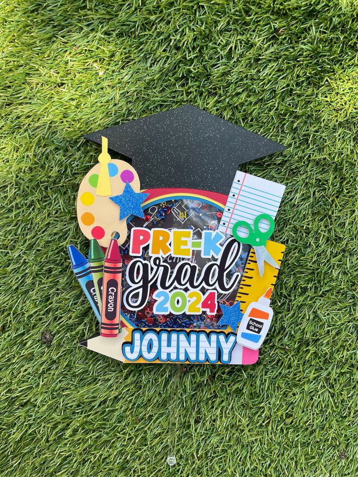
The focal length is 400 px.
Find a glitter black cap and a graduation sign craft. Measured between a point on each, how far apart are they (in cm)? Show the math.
Glitter black cap: at (185, 149), depth: about 29.9 cm
Graduation sign craft: at (177, 260), depth: about 30.2 cm
Offset in the image plane: about 8.3 cm
Depth offset = 30.2 - 29.9 = 0.3 cm
Straight-line distance = sqrt(offset in the image plane^2 + depth offset^2) = sqrt(8.3^2 + 0.3^2) = 8.3 cm
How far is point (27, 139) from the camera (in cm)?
31.0
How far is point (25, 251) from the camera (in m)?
0.31
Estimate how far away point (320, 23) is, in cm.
30.6
